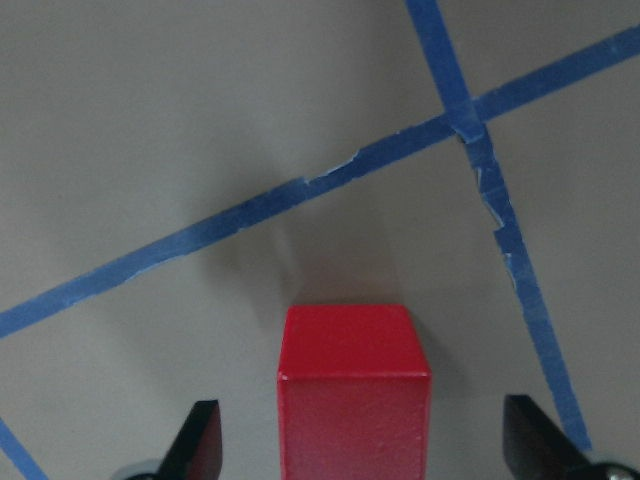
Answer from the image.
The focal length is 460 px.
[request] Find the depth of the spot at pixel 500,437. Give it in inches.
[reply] Somewhere near 8.4 in.
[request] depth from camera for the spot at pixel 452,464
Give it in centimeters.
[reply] It's about 21.7 cm away.
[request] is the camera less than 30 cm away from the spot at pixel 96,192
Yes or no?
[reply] Yes.
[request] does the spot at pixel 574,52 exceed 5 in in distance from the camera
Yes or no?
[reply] Yes.
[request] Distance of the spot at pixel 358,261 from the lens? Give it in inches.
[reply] About 7.3 in from the camera.
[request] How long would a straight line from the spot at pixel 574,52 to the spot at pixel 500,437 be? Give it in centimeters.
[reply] Best guess: 16.4 cm.
